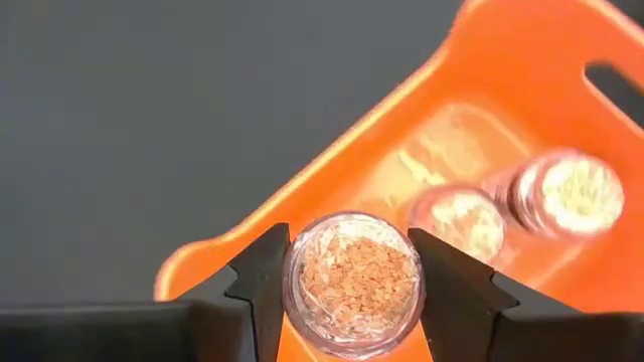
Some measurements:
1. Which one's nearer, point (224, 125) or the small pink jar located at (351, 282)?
The small pink jar located at (351, 282).
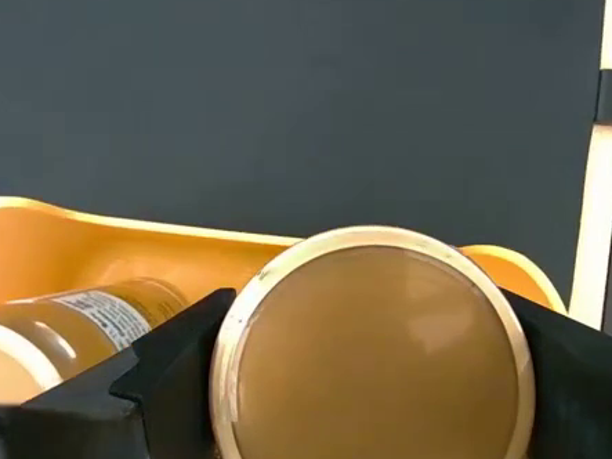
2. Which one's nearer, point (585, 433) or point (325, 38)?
Point (585, 433).
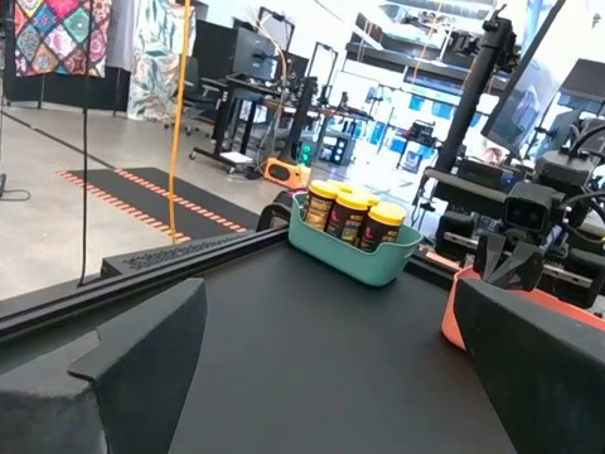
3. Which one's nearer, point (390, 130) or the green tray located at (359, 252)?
The green tray located at (359, 252).
